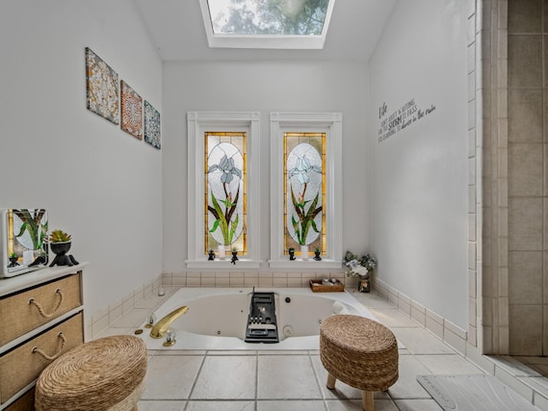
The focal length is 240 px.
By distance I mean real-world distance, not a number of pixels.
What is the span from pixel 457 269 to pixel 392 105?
1.30 meters

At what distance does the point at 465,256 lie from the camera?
128cm

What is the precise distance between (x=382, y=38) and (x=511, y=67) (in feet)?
3.95

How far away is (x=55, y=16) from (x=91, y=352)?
152cm

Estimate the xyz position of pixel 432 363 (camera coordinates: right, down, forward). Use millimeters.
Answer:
(807, 804, 1268)

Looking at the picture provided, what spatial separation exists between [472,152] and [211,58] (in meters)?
2.17

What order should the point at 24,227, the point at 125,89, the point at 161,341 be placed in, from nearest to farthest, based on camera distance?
the point at 24,227
the point at 161,341
the point at 125,89

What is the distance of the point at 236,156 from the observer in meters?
2.43

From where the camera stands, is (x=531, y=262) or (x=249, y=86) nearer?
(x=531, y=262)

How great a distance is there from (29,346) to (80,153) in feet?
3.12

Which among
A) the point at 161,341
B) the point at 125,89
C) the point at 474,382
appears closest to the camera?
the point at 474,382

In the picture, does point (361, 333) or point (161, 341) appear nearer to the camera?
point (361, 333)

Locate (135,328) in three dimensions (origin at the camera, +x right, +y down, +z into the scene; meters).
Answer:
(-0.88, 0.78, 1.52)

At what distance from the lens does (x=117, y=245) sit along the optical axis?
1.59 metres

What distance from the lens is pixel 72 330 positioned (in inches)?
36.5

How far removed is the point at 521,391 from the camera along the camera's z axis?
104 centimetres

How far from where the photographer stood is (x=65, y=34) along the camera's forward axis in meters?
1.20

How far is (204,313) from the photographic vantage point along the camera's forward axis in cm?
207

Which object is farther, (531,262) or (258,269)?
(258,269)

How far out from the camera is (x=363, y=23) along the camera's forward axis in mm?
2052

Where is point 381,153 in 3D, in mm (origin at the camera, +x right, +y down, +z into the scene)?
(931, -451, 2143)

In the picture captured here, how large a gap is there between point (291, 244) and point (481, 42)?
189 centimetres

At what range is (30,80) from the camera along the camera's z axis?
1031 mm
